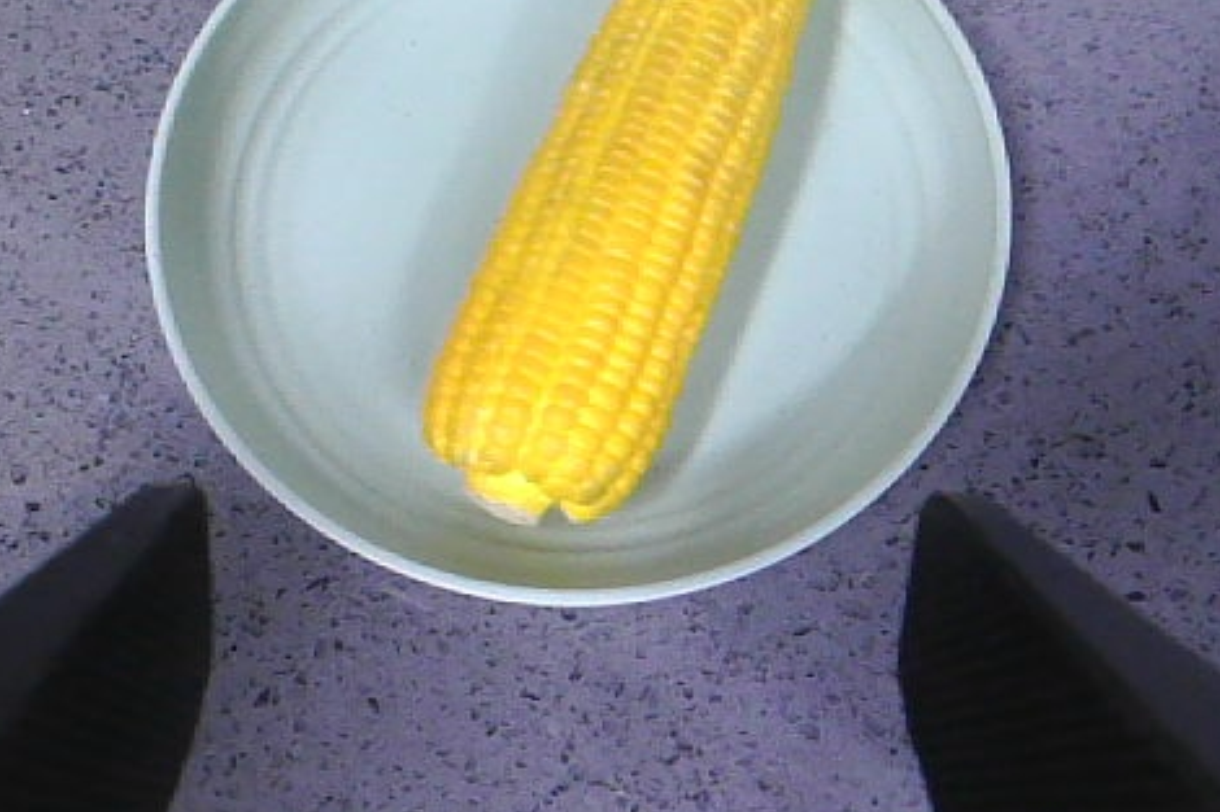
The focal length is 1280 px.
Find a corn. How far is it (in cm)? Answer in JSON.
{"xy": [577, 330], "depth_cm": 25.6}
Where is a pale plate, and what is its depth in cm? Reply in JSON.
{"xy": [364, 97], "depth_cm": 32.4}
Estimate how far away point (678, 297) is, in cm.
26.5
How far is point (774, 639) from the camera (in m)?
0.282
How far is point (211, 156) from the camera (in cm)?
30.7
